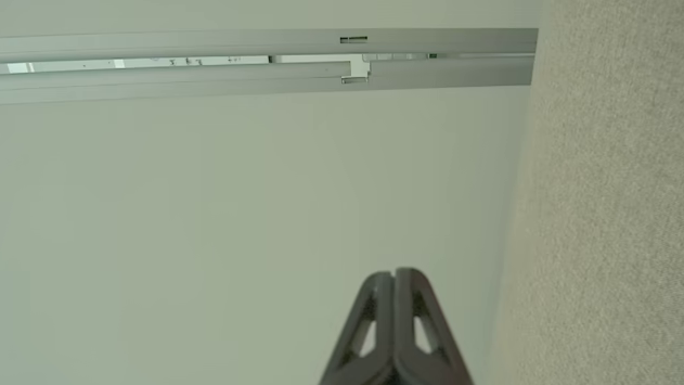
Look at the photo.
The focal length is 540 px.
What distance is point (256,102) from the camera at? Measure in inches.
25.0
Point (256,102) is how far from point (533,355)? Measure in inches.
16.7
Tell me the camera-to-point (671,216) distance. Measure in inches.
7.8
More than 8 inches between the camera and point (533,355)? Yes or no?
yes
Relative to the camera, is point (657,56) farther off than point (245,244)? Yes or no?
no
